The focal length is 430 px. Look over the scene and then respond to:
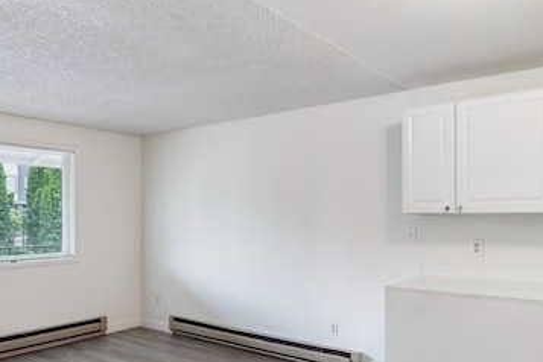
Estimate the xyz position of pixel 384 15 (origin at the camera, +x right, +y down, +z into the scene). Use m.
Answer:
(0.60, -0.86, 2.31)

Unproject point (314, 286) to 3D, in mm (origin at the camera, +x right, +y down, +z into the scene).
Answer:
(412, 1006, 4037)

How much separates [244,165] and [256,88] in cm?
121

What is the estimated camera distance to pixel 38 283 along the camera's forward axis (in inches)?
187

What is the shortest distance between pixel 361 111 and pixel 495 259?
1.65 m

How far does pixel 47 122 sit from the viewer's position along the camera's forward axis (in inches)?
194

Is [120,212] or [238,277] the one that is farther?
[120,212]

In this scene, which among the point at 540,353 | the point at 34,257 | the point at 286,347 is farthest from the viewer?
the point at 34,257

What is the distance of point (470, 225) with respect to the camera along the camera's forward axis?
10.3ft

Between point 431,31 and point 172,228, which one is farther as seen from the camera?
point 172,228

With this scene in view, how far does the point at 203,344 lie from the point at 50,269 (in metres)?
1.84

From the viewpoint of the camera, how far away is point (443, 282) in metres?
2.95

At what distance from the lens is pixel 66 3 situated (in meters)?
2.30

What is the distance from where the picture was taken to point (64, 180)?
516 centimetres

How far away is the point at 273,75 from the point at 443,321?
208 centimetres

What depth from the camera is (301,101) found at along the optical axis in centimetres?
398

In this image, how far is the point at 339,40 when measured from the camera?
265 centimetres

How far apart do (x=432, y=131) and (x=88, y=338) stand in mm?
4313

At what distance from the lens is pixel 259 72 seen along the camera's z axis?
10.6 ft

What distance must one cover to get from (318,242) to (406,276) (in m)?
0.91

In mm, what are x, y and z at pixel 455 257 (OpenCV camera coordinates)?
(1415, 591, 3200)

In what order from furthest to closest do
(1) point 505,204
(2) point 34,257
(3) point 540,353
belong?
(2) point 34,257 → (1) point 505,204 → (3) point 540,353

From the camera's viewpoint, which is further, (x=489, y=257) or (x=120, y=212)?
(x=120, y=212)
